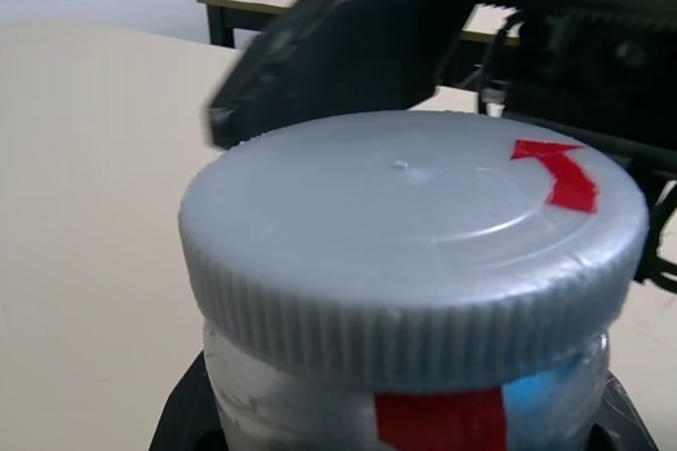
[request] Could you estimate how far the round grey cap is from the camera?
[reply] 58 millimetres
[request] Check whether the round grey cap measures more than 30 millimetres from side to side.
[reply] yes
